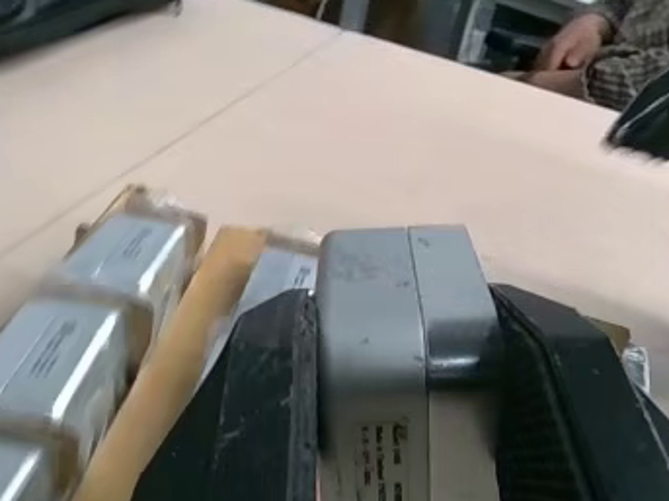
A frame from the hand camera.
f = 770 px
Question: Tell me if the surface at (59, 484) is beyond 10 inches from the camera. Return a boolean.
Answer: False

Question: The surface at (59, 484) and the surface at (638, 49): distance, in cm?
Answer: 94.2 centimeters.

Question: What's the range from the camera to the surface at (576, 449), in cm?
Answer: 6.5 centimeters.

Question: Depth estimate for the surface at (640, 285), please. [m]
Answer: 0.359 meters.

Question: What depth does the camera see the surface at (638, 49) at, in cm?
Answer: 93.7 centimeters.

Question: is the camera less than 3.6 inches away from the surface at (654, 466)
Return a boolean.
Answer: True

